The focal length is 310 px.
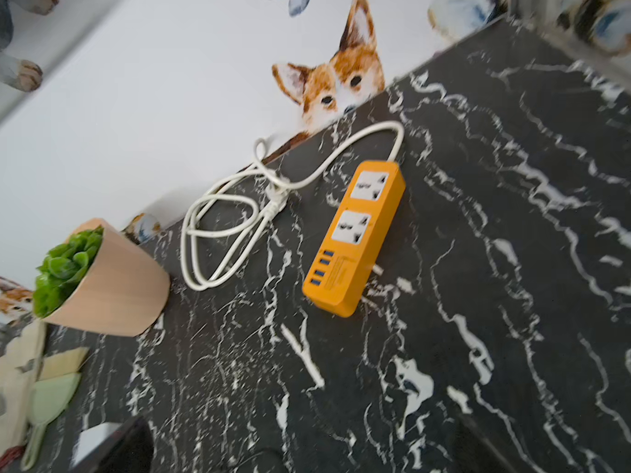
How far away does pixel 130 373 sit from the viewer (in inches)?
16.01

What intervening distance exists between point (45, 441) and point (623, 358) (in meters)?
0.67

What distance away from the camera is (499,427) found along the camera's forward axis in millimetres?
212

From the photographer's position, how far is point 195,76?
43.0 cm

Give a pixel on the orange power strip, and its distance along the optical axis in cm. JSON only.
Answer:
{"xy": [355, 238], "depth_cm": 31.2}

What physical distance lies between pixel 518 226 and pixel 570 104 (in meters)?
0.14

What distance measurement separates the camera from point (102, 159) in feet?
1.58

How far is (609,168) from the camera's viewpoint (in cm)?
26.9

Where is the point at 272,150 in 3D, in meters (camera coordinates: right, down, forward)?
(-0.075, -0.133, 0.524)

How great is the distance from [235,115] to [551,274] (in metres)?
0.43

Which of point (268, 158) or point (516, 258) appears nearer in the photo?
point (516, 258)

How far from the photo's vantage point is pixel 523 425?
20.7 centimetres

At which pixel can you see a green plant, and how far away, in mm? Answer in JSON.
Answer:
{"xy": [66, 267], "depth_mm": 331}

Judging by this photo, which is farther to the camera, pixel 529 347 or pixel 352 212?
pixel 352 212

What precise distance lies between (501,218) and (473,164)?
0.07 metres

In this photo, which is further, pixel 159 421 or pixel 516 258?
pixel 159 421

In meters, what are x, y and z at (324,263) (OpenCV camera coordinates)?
(0.008, 0.026, 0.313)

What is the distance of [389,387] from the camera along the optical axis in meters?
0.26

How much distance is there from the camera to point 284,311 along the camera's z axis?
344 mm
